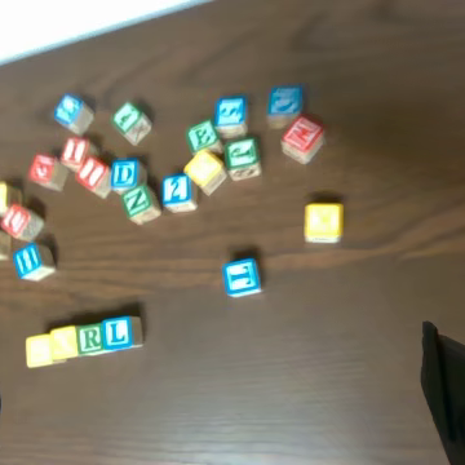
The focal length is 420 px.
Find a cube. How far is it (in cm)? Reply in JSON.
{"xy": [131, 122], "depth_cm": 47.1}
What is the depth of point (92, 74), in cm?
54.1
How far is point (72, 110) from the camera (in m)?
0.495
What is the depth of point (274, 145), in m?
0.453
